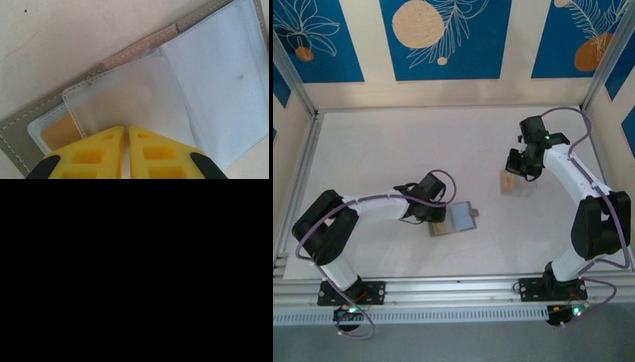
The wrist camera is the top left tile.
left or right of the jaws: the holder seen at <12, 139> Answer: left
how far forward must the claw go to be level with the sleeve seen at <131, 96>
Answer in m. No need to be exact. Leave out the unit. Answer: 0.01
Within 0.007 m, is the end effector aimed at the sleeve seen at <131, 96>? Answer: Nope.
